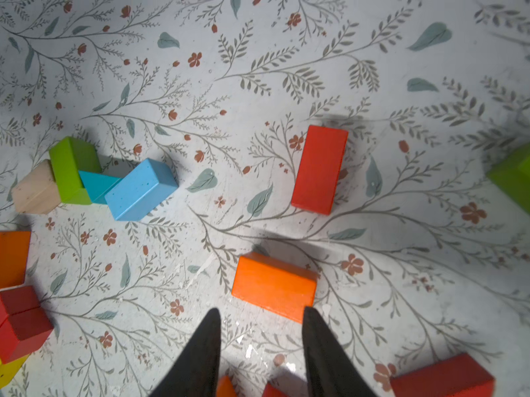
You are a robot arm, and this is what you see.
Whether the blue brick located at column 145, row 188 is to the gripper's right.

No.

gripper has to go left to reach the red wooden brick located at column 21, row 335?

Yes.

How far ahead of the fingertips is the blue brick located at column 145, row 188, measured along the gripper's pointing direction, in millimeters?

120 millimeters.

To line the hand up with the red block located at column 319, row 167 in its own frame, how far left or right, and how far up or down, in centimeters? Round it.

4 centimeters right, 3 centimeters up.

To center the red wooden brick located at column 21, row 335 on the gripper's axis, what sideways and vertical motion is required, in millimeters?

243 millimeters left, 129 millimeters down.

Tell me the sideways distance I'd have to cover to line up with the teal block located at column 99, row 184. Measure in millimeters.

161 millimeters left.

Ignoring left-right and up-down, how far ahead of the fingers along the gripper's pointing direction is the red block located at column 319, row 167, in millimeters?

93 millimeters.

